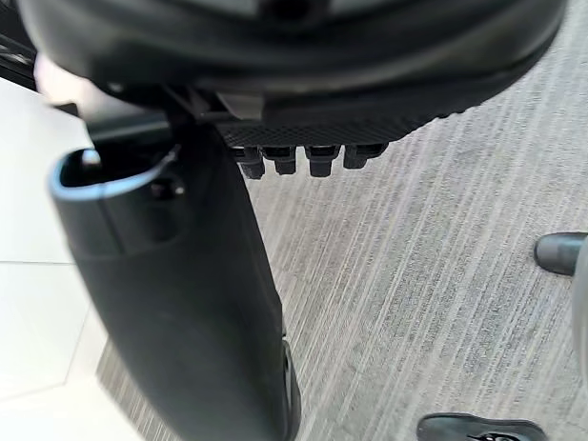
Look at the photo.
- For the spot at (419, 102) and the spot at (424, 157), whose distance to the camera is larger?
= spot at (424, 157)
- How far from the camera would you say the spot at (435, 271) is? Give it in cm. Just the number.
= 55
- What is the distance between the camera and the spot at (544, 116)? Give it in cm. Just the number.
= 50
